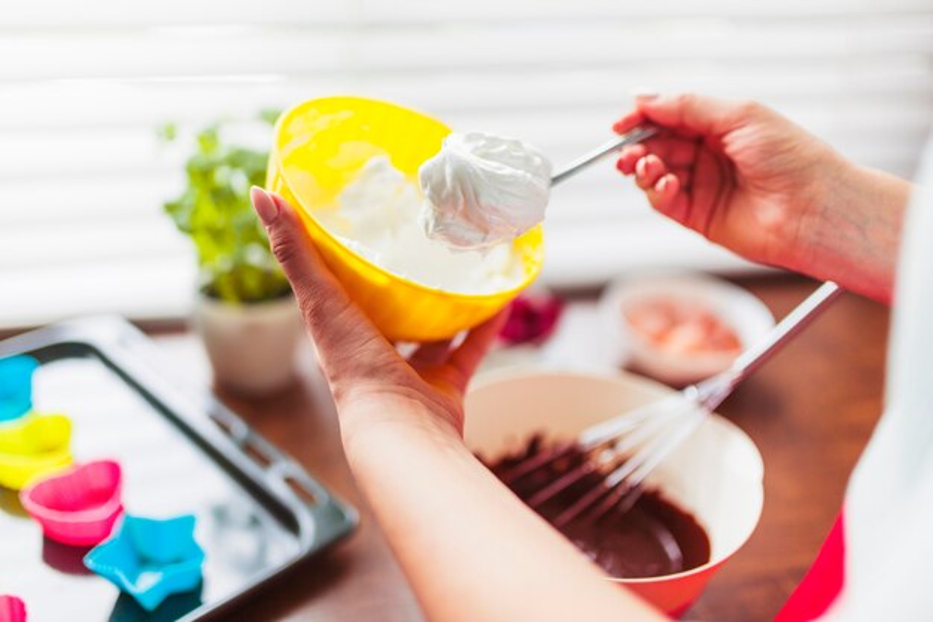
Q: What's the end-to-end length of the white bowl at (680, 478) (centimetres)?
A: 20.4
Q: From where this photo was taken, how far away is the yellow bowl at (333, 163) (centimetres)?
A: 83.6
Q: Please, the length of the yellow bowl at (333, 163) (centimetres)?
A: 15.9
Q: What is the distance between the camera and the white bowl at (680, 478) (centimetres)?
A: 92.6
